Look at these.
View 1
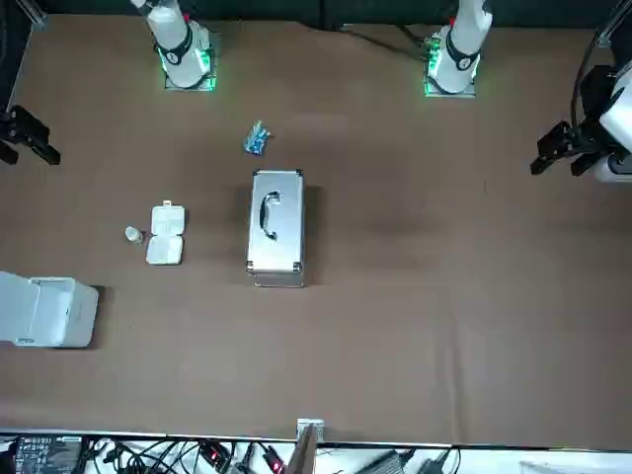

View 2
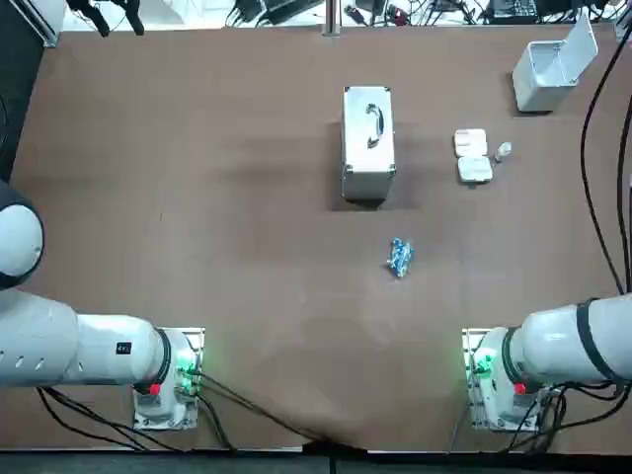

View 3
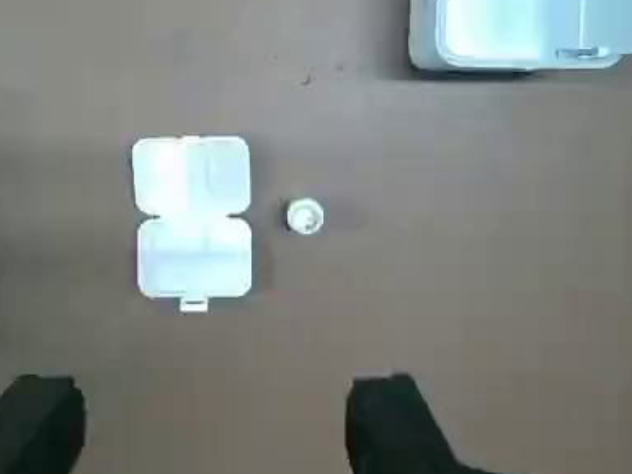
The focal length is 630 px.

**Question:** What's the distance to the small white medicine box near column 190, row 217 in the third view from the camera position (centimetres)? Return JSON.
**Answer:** {"estimate_cm": 61.0}

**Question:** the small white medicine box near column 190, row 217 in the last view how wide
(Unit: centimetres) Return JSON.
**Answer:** {"estimate_cm": 9.9}

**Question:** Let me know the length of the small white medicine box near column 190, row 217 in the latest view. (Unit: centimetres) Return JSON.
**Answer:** {"estimate_cm": 16.4}

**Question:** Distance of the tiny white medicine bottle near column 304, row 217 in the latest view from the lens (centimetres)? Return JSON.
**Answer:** {"estimate_cm": 57.5}

